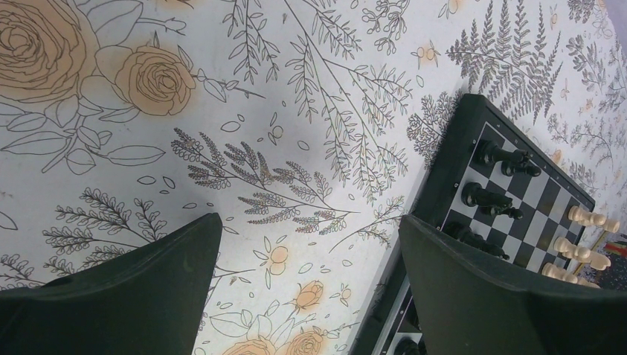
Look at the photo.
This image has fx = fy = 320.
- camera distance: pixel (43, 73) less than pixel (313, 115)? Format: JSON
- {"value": true}
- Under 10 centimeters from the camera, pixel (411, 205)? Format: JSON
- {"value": false}
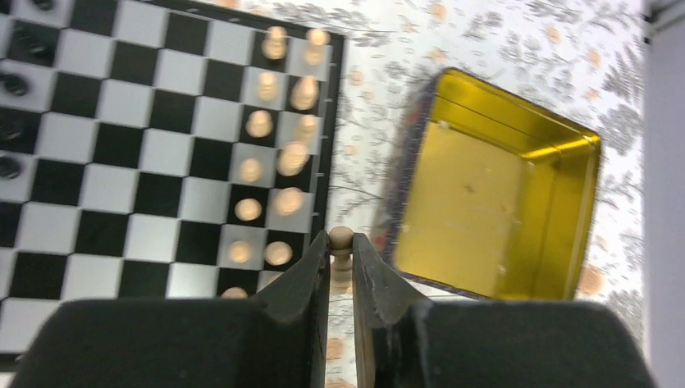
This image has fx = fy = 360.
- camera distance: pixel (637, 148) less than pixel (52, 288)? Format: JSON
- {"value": false}
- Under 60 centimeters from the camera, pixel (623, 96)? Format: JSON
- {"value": true}
